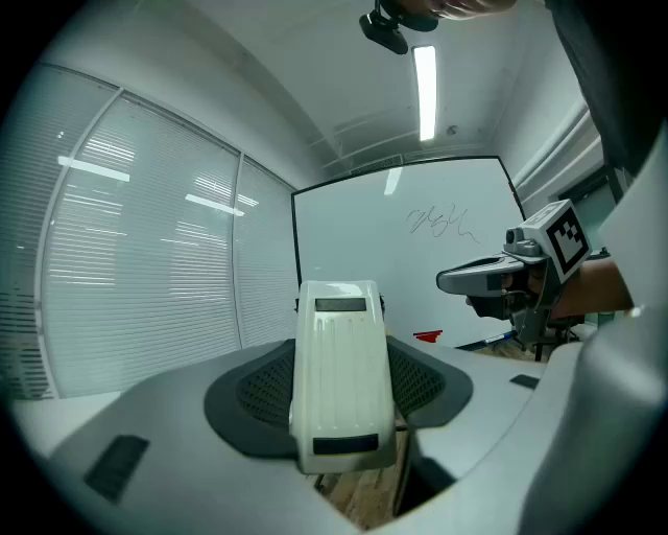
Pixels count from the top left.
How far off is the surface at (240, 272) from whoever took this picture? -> about 103.5 cm
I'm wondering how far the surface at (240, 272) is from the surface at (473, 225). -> about 140.9 cm
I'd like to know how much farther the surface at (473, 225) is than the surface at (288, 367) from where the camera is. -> about 49.8 cm
